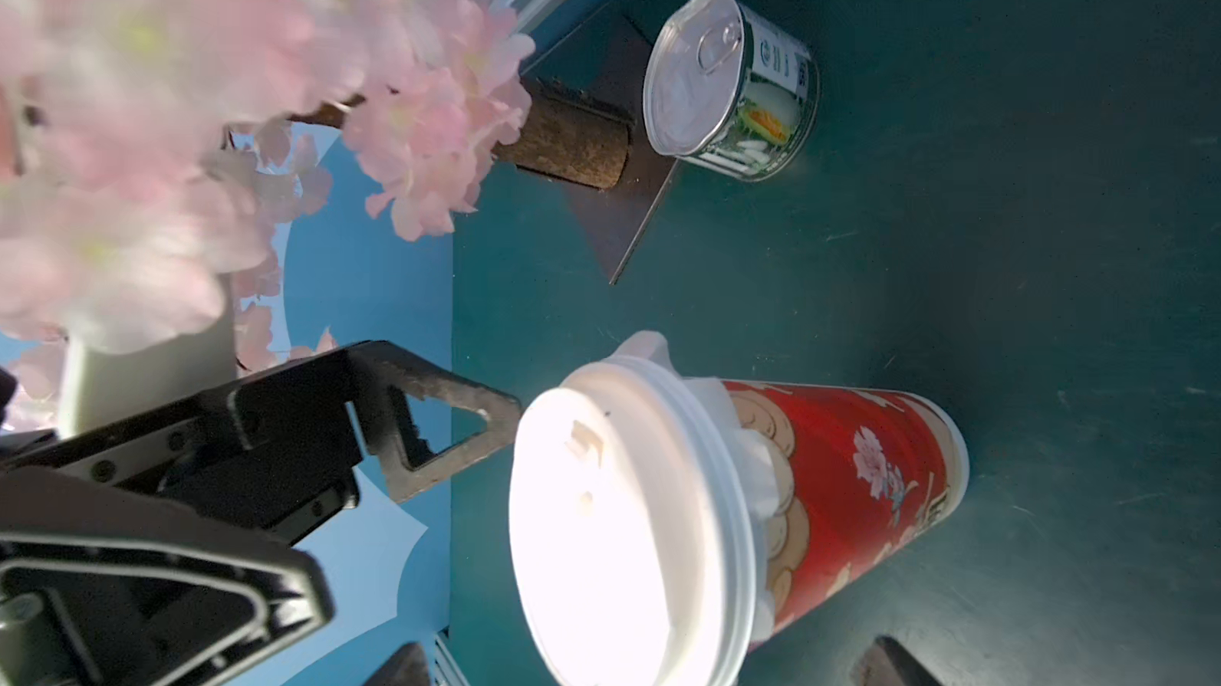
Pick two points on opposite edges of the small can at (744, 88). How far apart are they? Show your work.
Actual size ≈ 9.6 cm
Edge pixels: (650, 57), (815, 111)
Apparent size = √((815 - 650)² + (111 - 57)²) = 174 px
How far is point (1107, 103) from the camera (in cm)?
18.9
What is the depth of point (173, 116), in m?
0.099
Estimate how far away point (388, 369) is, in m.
0.202
